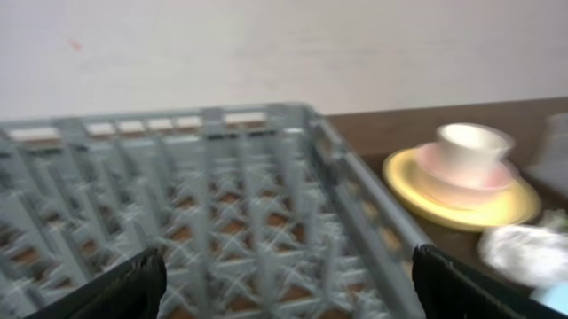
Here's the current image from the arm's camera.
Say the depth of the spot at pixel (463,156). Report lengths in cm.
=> 35.3 centimeters from the camera.
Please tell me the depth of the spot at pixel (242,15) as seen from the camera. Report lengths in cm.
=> Looks like 51.9 centimeters.
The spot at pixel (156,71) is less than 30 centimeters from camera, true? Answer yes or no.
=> No.
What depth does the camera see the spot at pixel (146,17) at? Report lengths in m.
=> Depth: 0.489 meters.
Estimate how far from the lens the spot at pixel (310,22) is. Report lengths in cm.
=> 55.0 centimeters or so.
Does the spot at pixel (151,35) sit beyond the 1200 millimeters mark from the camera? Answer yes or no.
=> No.
